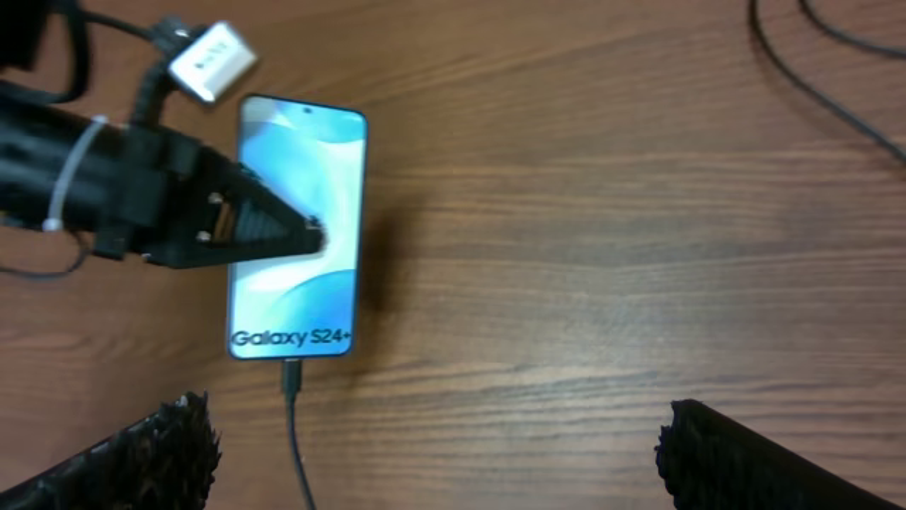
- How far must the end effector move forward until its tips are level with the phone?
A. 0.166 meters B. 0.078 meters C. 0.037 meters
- A. 0.166 meters
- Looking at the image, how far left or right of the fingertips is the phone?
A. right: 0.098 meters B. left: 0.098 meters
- B. left: 0.098 meters
